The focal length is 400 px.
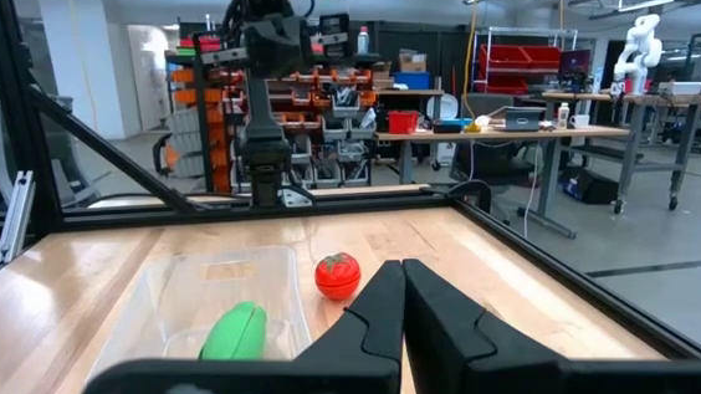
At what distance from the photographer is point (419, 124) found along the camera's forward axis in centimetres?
233.3

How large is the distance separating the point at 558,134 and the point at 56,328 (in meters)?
2.430

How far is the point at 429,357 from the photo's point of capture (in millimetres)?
75

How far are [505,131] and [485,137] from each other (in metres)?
0.198

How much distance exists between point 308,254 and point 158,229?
270 mm

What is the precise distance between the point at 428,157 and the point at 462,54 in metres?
1.023

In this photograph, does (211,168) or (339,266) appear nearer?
(339,266)

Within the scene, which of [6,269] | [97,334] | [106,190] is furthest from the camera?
[106,190]

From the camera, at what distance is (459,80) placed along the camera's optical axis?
3714 mm

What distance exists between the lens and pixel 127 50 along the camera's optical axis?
4676mm

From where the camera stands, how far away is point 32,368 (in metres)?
0.356

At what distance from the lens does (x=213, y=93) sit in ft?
7.524

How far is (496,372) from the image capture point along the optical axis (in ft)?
0.161

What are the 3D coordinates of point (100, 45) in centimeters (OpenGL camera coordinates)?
(-272.3, 164.8, -445.3)

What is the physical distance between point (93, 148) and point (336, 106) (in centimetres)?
152.8

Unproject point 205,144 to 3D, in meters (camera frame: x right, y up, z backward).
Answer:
(-0.818, 0.294, -2.303)

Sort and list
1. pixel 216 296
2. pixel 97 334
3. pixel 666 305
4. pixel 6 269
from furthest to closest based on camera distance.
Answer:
pixel 666 305 > pixel 6 269 > pixel 216 296 > pixel 97 334

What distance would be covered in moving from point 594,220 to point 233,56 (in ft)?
9.851

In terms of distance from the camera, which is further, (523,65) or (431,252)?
(523,65)

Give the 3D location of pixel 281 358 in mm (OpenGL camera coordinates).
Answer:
(-64, -151, -372)

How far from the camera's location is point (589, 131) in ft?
7.565

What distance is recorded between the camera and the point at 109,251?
1.915 feet

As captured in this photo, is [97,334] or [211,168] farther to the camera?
[211,168]
